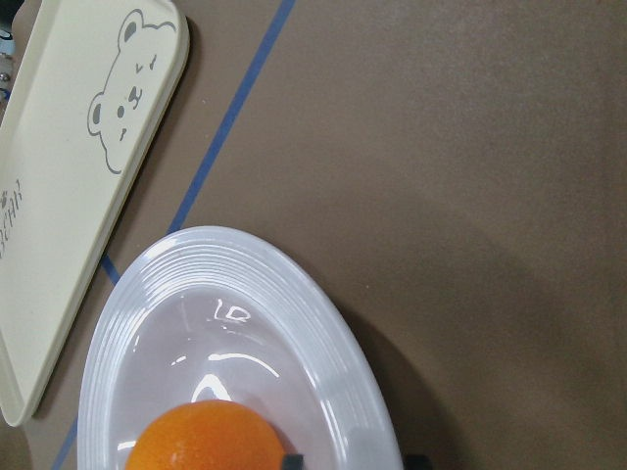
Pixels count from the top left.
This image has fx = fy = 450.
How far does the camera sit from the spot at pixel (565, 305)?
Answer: 5.8 in.
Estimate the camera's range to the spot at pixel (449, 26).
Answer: 7.2 in.
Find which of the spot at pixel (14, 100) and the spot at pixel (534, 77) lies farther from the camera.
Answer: The spot at pixel (14, 100).
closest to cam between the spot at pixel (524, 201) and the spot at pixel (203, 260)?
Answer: The spot at pixel (524, 201).
